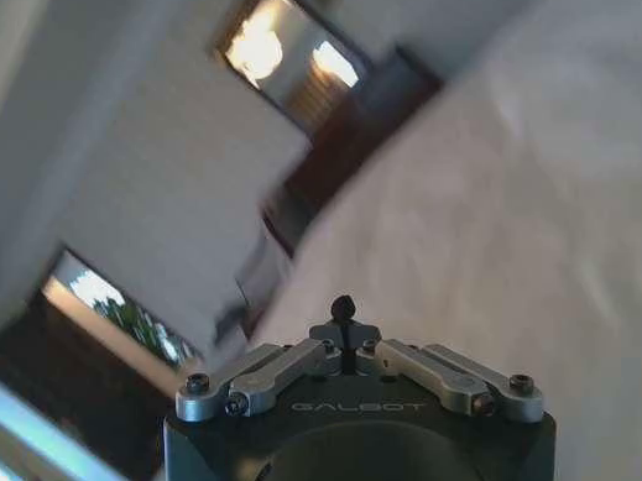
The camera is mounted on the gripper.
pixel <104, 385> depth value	184.5 in
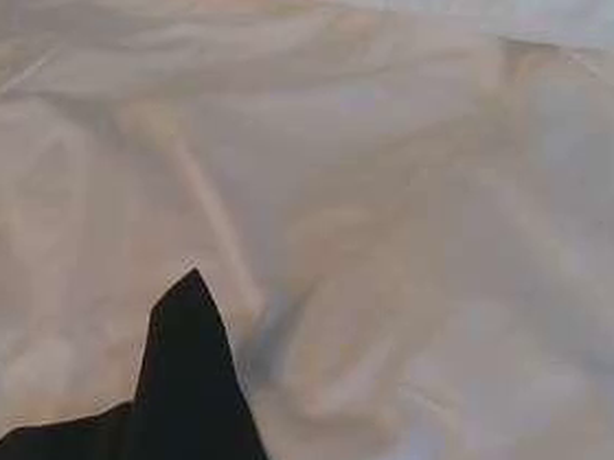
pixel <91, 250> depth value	21.3 in
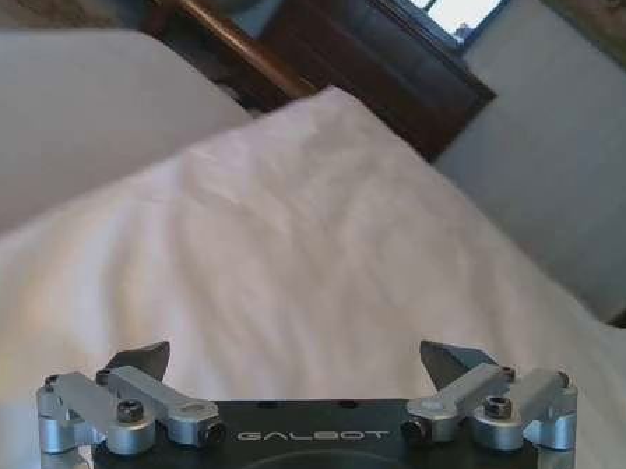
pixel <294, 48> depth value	113.4 in
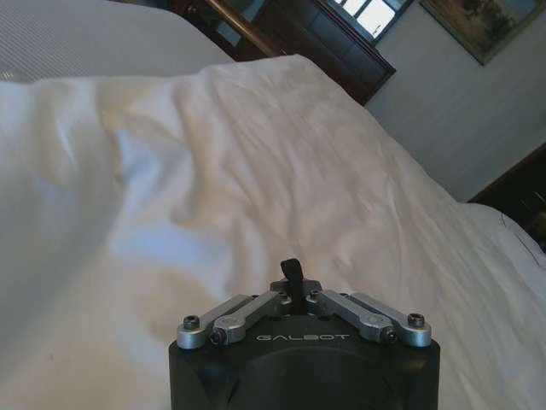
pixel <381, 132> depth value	50.2 in
